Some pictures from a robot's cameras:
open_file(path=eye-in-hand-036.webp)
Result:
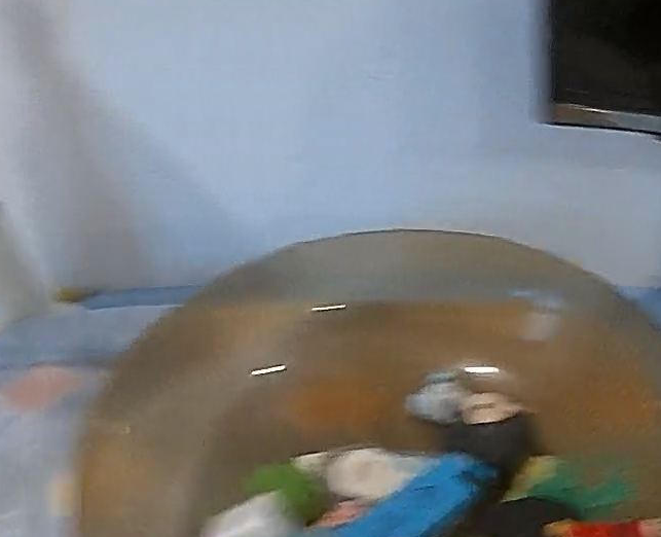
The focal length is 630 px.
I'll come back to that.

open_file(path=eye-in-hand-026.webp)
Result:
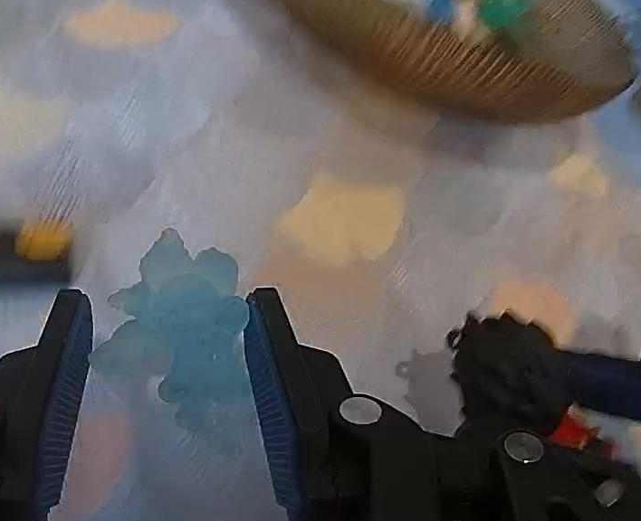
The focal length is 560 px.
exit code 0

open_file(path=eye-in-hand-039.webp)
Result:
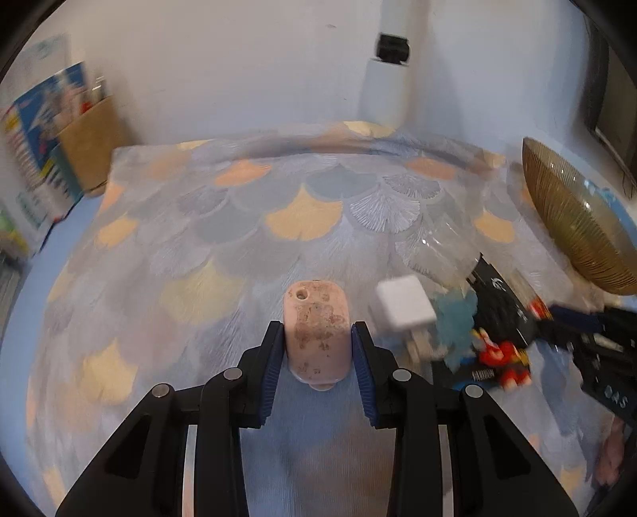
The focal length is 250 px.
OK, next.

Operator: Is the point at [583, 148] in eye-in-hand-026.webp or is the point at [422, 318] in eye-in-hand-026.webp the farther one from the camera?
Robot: the point at [583, 148] in eye-in-hand-026.webp
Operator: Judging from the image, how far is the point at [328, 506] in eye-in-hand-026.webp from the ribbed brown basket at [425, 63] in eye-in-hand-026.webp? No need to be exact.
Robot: approx. 7 inches
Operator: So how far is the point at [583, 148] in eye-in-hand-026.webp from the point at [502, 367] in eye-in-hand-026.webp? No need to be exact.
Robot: approx. 10 inches
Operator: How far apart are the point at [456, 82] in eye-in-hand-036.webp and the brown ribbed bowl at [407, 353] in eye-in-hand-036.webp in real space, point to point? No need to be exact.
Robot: approx. 6 inches
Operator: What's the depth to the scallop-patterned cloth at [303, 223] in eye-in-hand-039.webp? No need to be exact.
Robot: approx. 7 inches
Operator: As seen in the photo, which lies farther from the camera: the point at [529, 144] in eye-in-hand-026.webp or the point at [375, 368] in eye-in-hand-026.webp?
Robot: the point at [529, 144] in eye-in-hand-026.webp
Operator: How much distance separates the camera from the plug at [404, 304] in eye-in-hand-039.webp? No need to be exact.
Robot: approx. 5 inches
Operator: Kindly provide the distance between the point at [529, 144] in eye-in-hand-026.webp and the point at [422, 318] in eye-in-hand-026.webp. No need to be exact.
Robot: approx. 6 inches
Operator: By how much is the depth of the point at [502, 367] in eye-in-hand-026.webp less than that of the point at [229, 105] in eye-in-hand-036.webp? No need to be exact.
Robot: 9 inches
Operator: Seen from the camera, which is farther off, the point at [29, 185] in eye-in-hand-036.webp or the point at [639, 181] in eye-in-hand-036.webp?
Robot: the point at [29, 185] in eye-in-hand-036.webp
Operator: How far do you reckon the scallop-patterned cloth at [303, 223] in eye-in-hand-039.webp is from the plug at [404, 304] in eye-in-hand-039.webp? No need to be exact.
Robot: approx. 4 inches
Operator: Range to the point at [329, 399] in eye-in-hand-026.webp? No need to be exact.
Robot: approx. 4 inches
